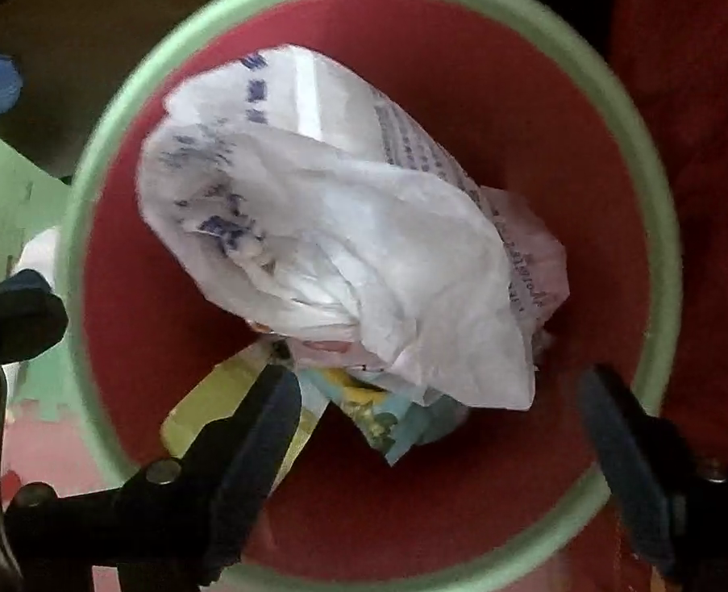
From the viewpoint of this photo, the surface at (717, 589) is 0.044 metres away.
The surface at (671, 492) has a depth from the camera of 0.063 metres.
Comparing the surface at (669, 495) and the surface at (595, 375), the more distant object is the surface at (595, 375).
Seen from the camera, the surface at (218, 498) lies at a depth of 0.073 metres.
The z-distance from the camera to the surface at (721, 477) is 0.063 metres.
